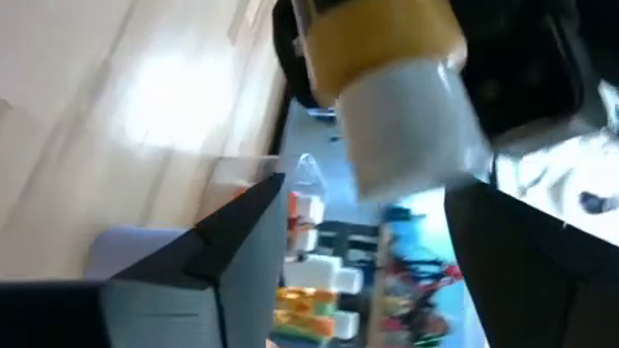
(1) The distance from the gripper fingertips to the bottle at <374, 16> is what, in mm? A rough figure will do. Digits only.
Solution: 48
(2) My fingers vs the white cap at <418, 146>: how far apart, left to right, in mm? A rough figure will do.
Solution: 5 right
